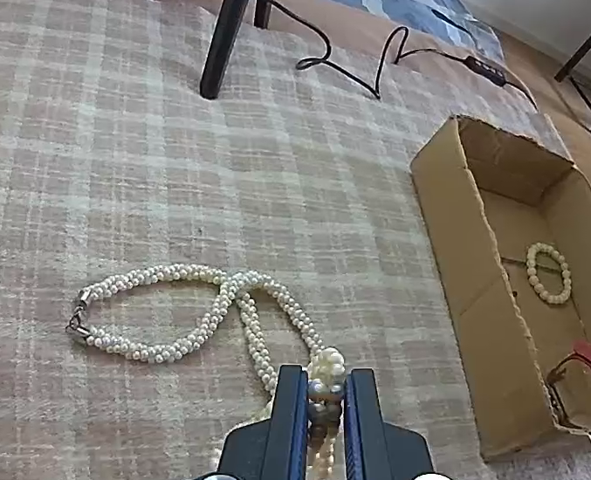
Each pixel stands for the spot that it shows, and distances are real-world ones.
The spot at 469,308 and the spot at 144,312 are 20.5 cm apart.
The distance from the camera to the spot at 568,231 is 45.9 cm.
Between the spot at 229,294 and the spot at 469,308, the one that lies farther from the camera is the spot at 469,308.
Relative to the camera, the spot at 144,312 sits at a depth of 26.9 cm.
